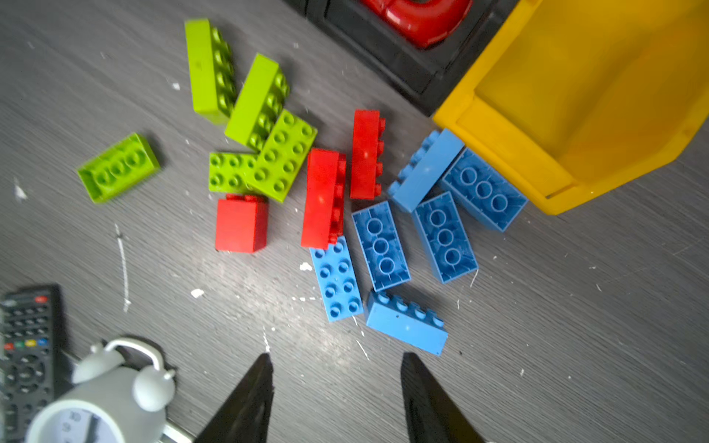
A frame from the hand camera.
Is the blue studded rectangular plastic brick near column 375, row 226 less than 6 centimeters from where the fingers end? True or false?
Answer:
False
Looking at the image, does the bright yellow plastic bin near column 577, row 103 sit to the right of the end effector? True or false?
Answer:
True
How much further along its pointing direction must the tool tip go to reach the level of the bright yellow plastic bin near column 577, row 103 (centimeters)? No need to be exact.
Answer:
Approximately 17 centimeters
